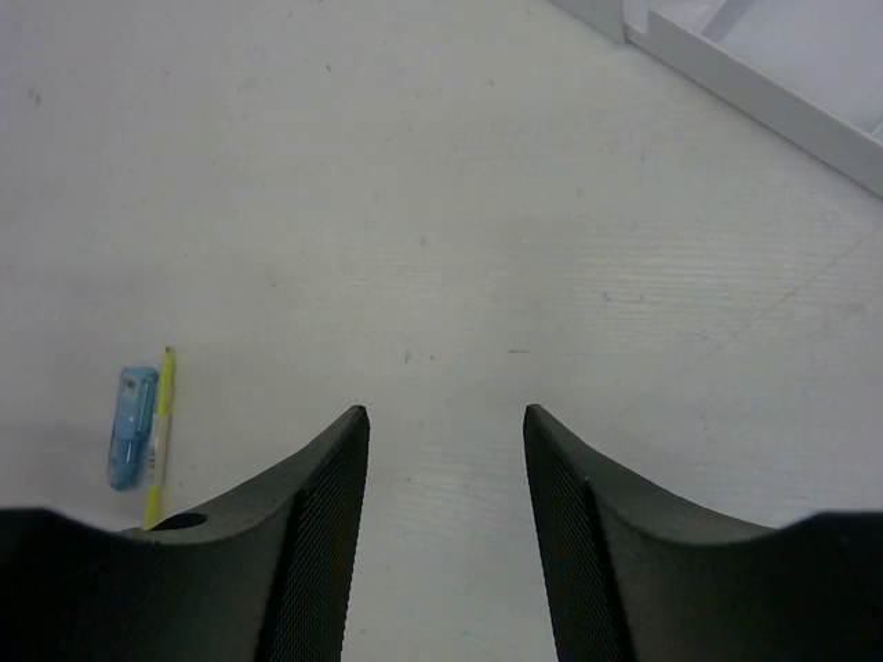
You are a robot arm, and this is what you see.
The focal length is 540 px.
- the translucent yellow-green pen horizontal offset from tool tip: Left by 0.194 m.
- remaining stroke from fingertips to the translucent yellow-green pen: 0.089 m.
